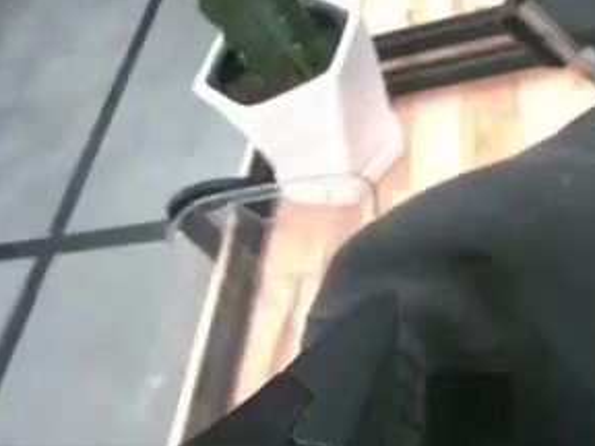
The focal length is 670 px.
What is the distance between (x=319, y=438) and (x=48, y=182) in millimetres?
2550

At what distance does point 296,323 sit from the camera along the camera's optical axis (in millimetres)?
546

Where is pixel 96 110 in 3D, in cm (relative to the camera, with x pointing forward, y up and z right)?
(258.8, 41.7, -73.0)

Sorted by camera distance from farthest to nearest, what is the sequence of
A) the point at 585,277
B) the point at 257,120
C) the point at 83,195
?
the point at 83,195, the point at 257,120, the point at 585,277

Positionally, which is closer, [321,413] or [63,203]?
[321,413]

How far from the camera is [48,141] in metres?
2.614

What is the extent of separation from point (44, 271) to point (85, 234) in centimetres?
16.3

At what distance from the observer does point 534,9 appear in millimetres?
218

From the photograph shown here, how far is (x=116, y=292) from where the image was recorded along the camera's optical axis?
6.491 feet

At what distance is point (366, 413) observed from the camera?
2.67 inches

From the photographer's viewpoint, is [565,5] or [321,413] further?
[565,5]

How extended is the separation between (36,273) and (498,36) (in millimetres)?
1906

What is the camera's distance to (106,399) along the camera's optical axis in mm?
1767

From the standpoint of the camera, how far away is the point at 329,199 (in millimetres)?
592

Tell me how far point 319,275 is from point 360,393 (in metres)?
0.494

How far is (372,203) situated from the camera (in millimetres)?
576

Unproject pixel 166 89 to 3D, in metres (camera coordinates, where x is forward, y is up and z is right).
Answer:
(2.452, 0.474, -0.454)

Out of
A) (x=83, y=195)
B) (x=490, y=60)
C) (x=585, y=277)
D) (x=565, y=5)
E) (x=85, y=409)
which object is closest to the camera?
(x=585, y=277)

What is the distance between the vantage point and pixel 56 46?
3032 millimetres

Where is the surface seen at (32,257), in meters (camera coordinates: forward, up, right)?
(2.251, -0.106, -0.823)

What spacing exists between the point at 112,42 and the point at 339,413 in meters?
2.954

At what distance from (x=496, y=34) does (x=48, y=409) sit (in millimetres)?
1628

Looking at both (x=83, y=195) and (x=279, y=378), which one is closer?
(x=279, y=378)
